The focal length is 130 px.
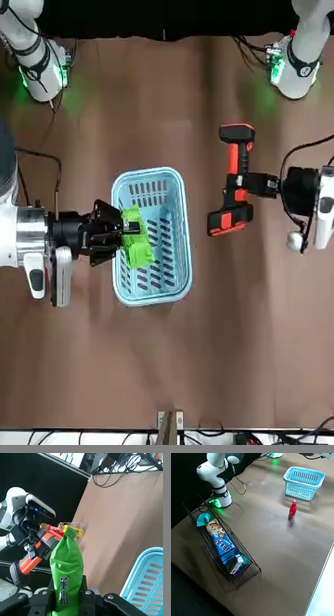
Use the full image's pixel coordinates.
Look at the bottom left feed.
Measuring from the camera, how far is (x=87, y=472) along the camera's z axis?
4.252ft

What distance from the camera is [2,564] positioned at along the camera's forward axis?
54.28 inches

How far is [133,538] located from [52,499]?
0.921m

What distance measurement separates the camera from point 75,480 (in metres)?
1.291

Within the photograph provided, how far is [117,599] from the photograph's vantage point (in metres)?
0.099

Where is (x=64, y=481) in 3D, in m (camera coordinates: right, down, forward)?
(-0.160, -0.510, 1.270)

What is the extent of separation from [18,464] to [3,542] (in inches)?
36.36

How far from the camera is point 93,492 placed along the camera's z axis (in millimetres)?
1161

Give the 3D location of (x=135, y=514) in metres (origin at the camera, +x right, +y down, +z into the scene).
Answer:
(0.273, -0.101, 0.666)

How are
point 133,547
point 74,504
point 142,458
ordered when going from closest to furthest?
point 133,547 < point 142,458 < point 74,504

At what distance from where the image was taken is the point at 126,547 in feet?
2.171

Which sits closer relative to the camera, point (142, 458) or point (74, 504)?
point (142, 458)

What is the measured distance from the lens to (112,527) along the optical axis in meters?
0.802

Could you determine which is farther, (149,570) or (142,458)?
(142,458)

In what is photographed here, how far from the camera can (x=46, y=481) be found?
122.0 centimetres

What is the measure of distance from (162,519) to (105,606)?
1.793 feet

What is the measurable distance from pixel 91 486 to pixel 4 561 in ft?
3.947
